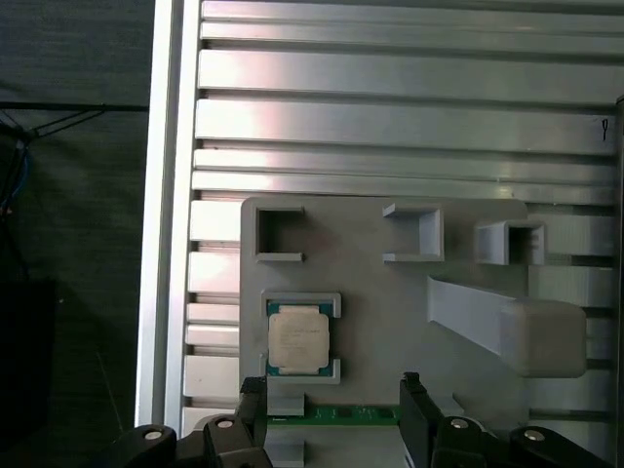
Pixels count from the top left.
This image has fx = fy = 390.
From the viewpoint of this photo, the floor at pixel (68, 195) is 117.4 centimeters away.
The camera is separated from pixel (43, 92) by 119.2 centimeters.
distance from the floor at pixel (68, 195) to pixel (512, 58) is roughly 125.1 centimeters
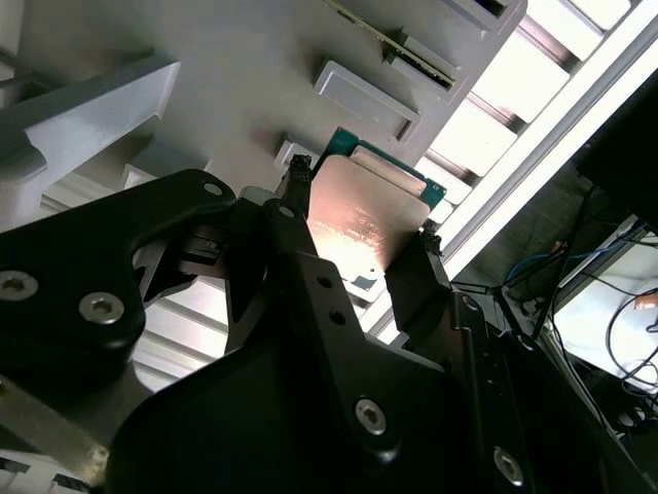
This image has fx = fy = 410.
From the viewpoint of this photo, pixel (435, 331) is 11.6 centimeters away.
The camera is separated from the cpu at pixel (365, 211) by 14.5 centimeters.
distance from the cpu at pixel (365, 211) to pixel (98, 285) is roughly 9.6 centimeters
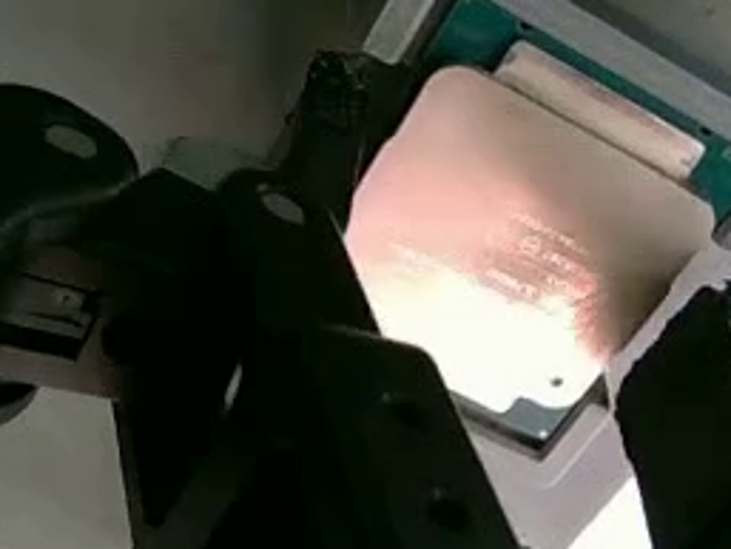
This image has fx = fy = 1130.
From the viewpoint of this photo, the cpu at pixel (524, 246) is 14.7 centimeters away.
The camera is separated from pixel (504, 496) by 18.8 centimeters.
distance from pixel (482, 487) to the cpu at pixel (524, 246) is roughly 6.9 centimeters
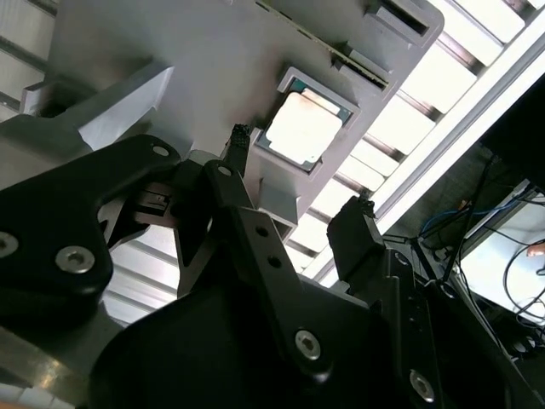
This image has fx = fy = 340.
From the viewpoint of this photo, pixel (286, 301) is 7.0 centimeters away.
The camera is separated from pixel (243, 196) by 10.4 centimeters.
distance from the cpu at pixel (306, 128) to pixel (243, 196) is roughly 14.4 centimeters
